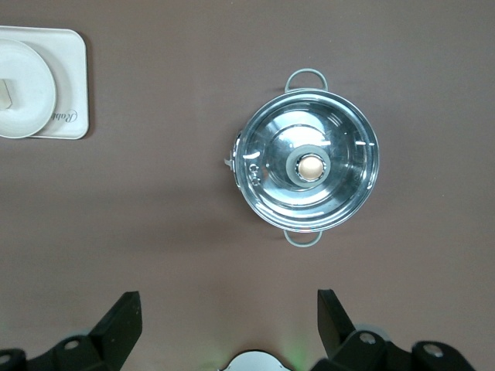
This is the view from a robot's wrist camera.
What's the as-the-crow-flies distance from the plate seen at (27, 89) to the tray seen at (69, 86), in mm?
The distance is about 93 millimetres.
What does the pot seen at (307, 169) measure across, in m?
About 0.242 metres across.
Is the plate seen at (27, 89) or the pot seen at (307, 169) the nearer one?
That would be the pot.
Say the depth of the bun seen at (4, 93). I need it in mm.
I'd estimate 631 millimetres.
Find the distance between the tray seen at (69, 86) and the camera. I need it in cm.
Its depth is about 62.5 centimetres.
